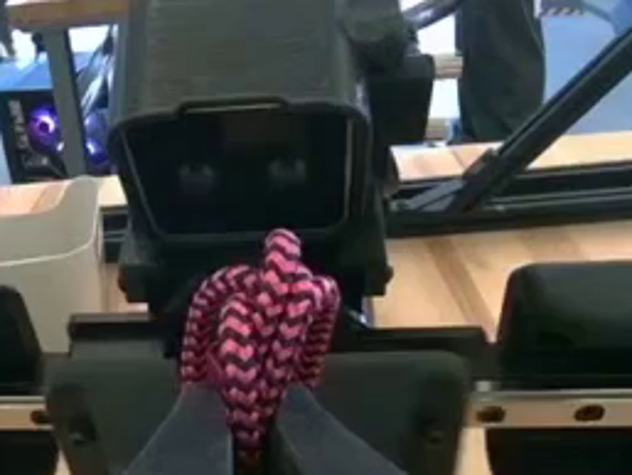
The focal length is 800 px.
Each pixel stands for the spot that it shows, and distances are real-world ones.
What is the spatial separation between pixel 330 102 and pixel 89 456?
8.9 cm

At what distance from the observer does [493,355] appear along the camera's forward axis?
0.187 m

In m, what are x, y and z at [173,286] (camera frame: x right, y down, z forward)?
(-0.035, 0.012, 0.191)

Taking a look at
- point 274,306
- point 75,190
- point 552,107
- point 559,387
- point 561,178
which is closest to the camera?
point 274,306

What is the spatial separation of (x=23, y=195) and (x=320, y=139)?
0.709 meters

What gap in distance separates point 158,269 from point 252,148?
1.72 inches

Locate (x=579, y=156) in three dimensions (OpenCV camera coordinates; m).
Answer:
(0.233, -0.072, 0.783)

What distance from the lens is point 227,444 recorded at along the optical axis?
0.084m

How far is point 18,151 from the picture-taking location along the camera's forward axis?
96.91 inches

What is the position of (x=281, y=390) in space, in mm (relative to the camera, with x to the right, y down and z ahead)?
(-5, 19, 102)

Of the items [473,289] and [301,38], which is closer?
[301,38]

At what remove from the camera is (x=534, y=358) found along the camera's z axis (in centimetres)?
18.3

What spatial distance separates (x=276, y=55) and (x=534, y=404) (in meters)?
0.094

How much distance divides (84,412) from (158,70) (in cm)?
7.4

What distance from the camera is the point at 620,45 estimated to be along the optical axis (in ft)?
2.079

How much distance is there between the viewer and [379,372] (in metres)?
0.165

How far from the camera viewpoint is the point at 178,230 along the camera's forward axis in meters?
0.187

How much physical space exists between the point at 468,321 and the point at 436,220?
130mm

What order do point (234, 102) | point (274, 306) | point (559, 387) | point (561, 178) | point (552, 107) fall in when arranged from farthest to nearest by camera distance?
1. point (561, 178)
2. point (552, 107)
3. point (559, 387)
4. point (234, 102)
5. point (274, 306)

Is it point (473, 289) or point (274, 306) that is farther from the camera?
point (473, 289)

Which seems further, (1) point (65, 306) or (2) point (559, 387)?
(1) point (65, 306)

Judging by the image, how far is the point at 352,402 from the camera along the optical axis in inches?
6.52

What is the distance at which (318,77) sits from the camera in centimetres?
16.5
